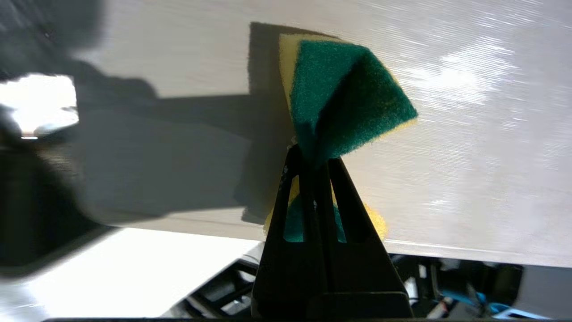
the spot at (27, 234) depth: 8.1 in
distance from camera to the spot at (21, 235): 8.1 in
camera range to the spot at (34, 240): 8.0 in
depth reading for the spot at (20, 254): 7.6 in
